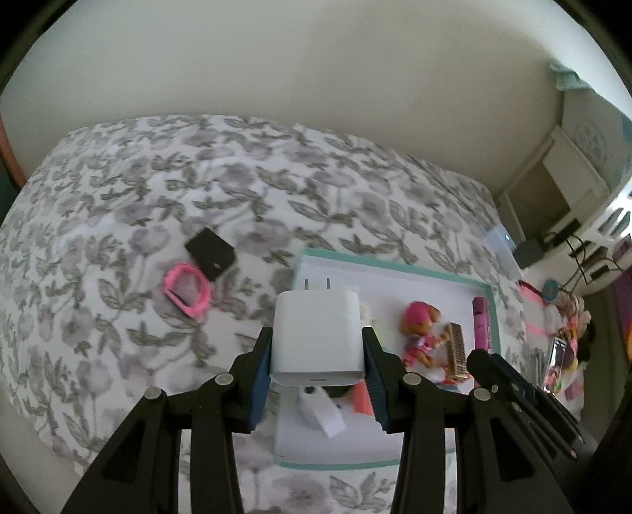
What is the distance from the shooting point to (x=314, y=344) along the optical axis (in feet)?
0.344

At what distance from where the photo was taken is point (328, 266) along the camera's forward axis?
0.978 feet

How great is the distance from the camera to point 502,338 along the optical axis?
11.93 inches

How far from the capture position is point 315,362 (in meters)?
0.100

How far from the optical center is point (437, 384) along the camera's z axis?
24.3 centimetres

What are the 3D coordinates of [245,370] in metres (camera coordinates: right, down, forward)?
(-0.027, 0.039, 0.088)

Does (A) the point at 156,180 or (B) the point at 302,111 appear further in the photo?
(B) the point at 302,111

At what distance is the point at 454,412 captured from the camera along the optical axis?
6.3 centimetres

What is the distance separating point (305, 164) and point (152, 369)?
0.373 metres

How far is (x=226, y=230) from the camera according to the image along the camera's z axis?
0.301 metres

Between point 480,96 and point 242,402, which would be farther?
point 480,96

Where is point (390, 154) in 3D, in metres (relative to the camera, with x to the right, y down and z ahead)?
(0.156, -0.241, 0.443)

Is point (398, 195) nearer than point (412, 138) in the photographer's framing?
Yes

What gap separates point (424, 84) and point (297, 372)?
21.29 inches

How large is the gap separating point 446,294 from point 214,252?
1.026ft

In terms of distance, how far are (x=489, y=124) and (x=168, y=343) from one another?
2.361ft

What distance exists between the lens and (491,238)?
15.12 inches

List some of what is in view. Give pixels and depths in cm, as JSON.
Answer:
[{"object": "teal-rimmed tray", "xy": [395, 269], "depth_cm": 29.5}, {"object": "flowered bed", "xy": [119, 190], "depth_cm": 30.0}, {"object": "white charger", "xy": [317, 336], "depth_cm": 10.7}]
